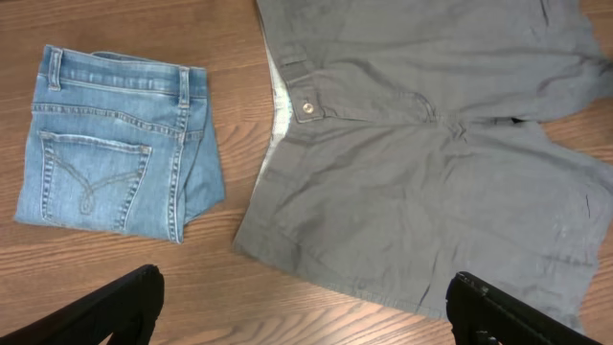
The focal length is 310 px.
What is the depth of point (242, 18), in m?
0.486
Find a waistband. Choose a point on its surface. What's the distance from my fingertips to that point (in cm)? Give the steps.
Where the fingertips would meet: pixel (304, 283), depth: about 9.5 cm
Waistband: pixel (102, 68), depth: about 40.1 cm
Ahead = object depth - fingertip depth = 40.1 - 9.5 = 30.6 cm
Right of the fingertips: about -26.6 cm
Down from the fingertips: about -17.0 cm
Total distance = sqrt(ahead^2 + right^2 + down^2) = sqrt(30.6^2 + (-26.6)^2 + (-17.0)^2) = 44.0 cm
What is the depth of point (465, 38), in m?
0.493
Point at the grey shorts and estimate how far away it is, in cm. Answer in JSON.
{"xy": [420, 187], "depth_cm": 46.5}
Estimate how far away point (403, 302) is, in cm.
44.6
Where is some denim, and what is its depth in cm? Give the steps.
Position in the image: (122, 176)
Edges: (116, 232), (138, 58)
Span in pixels = sqrt((138 - 116)^2 + (232 - 58)^2) = 175 px
Real span: about 23.0 cm
Distance from the camera = focal length * real span / span in pixels = 310 * 23.0 / 175 = 40.7 cm
